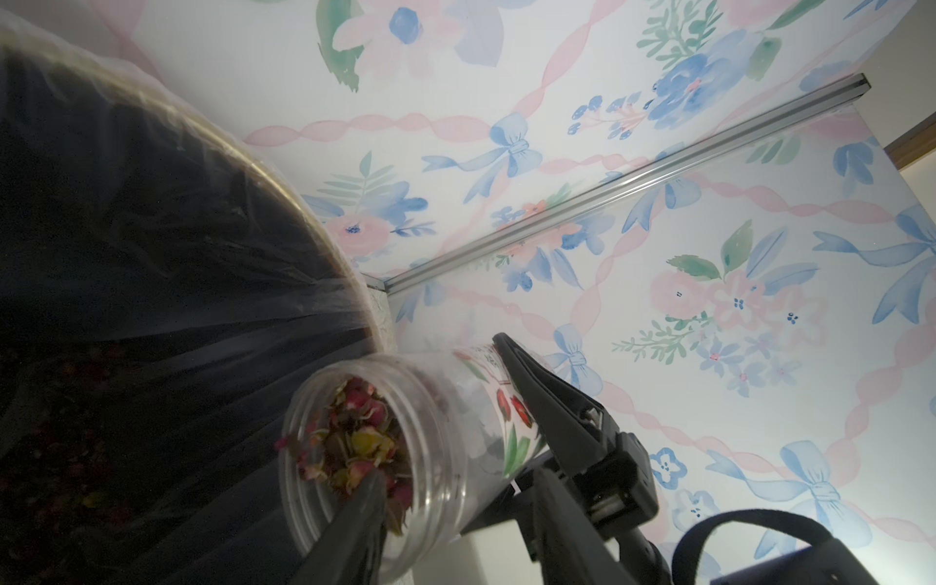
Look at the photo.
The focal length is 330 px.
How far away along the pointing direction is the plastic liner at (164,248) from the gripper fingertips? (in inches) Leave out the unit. 4.3
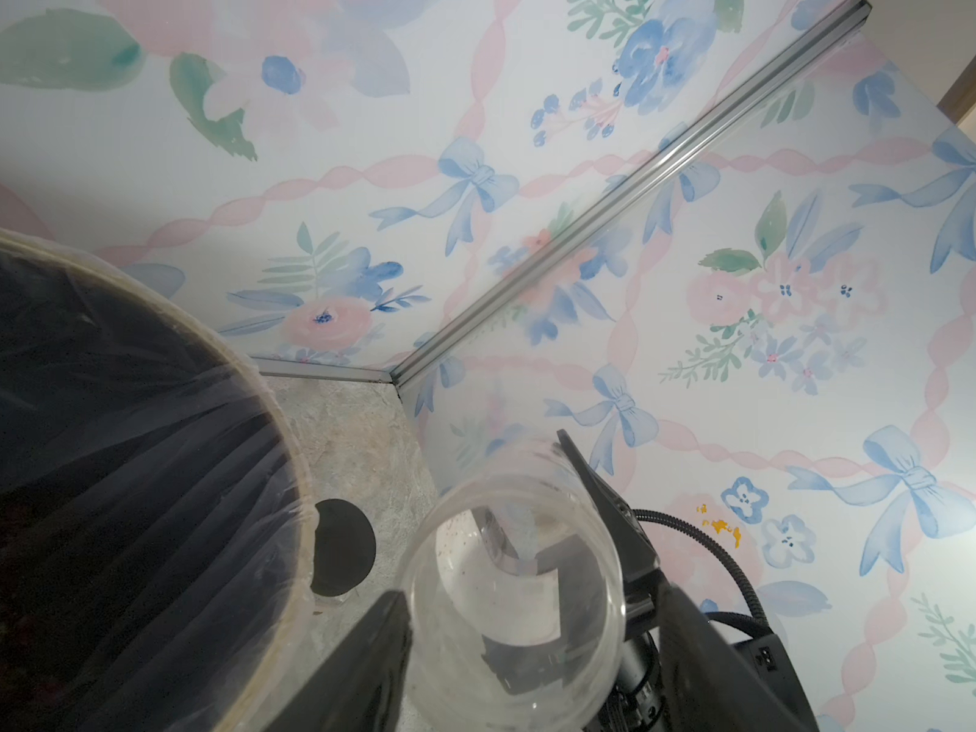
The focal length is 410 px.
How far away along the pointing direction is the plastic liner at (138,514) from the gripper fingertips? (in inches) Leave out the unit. 5.1
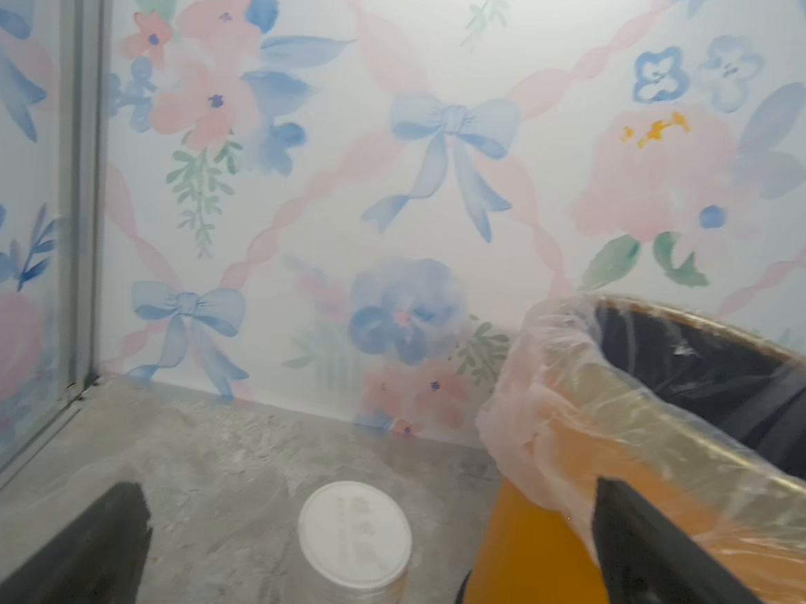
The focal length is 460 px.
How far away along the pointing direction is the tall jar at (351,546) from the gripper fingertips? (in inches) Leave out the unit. 3.3
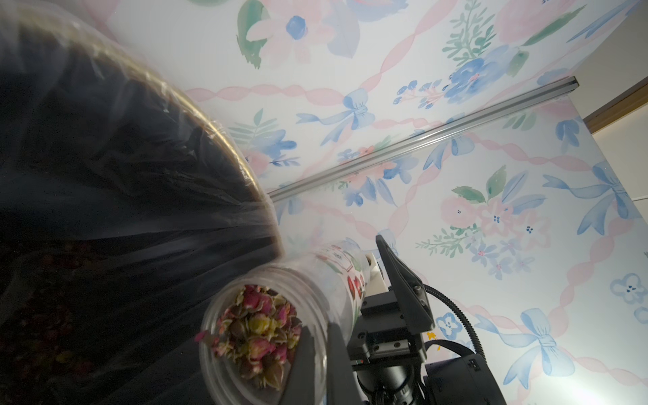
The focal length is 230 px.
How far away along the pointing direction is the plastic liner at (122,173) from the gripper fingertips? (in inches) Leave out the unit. 4.0
